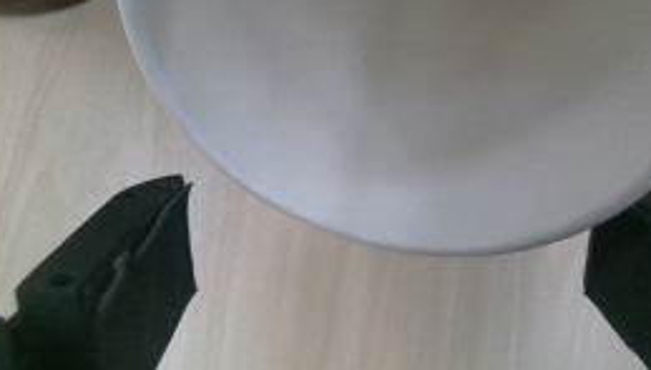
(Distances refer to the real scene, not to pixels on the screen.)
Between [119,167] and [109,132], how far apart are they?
0.51 inches

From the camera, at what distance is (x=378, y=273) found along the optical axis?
198mm

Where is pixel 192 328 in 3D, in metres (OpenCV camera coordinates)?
(-0.047, 0.050, 0.194)

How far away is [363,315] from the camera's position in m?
0.197

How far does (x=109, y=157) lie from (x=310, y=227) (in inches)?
2.96

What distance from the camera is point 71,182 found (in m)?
0.193

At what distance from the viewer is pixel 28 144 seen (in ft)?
0.631

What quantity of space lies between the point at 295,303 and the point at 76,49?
0.391 ft

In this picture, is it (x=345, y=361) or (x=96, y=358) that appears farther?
(x=345, y=361)

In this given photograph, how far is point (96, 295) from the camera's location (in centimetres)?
6.9

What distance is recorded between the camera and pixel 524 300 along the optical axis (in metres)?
0.200

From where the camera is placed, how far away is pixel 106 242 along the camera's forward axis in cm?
7.6

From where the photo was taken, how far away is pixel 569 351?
0.657 feet

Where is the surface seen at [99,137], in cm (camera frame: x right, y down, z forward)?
(-8.0, -1.7, 19.4)

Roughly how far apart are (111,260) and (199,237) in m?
0.122

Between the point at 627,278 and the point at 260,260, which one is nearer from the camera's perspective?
the point at 627,278

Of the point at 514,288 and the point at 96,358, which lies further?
the point at 514,288

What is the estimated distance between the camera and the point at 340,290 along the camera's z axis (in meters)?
0.197

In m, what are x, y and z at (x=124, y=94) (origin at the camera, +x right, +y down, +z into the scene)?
(-0.072, -0.032, 0.195)

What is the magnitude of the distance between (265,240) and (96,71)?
0.085 meters
